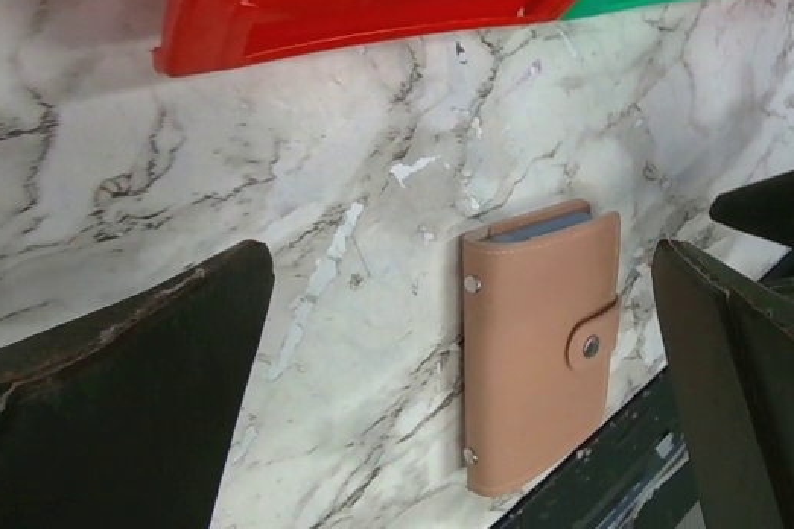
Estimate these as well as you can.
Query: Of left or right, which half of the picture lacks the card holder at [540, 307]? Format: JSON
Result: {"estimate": "left"}
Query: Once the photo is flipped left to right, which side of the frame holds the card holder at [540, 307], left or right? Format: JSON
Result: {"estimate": "left"}
